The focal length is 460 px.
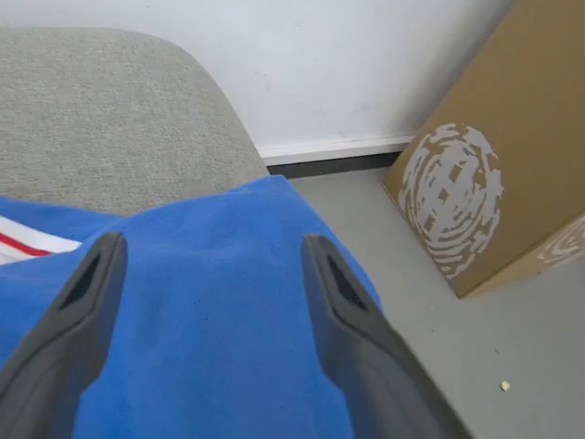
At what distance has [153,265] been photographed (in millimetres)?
180

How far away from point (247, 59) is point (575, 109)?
391 millimetres

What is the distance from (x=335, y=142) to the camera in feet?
2.601

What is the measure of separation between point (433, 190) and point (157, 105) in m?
0.555

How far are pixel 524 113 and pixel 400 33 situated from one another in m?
0.189

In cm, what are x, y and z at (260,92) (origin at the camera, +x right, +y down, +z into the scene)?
(-4.3, -17.5, 62.0)

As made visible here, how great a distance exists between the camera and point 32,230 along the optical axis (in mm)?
195

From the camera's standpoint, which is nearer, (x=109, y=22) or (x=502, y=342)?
(x=109, y=22)

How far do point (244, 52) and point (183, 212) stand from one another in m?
0.390

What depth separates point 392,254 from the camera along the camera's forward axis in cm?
76.8

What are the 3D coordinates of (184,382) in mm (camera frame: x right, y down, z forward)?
(-39, 58, 164)

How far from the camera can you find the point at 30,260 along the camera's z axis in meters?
0.175

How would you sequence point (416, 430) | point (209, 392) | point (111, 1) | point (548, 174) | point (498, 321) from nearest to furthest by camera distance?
point (416, 430) → point (209, 392) → point (111, 1) → point (548, 174) → point (498, 321)

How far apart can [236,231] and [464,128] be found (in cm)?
57.4

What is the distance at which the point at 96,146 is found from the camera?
0.262m

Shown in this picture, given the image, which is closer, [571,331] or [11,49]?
[11,49]

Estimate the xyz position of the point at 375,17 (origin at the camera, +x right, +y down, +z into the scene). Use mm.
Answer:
(105, -261, 596)

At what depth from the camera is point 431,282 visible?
2.493 ft

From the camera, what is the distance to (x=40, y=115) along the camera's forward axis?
10.28 inches

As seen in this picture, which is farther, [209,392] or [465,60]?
[465,60]

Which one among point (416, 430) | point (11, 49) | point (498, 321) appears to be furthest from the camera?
point (498, 321)

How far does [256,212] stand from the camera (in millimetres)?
228

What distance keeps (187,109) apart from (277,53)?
28.9 centimetres
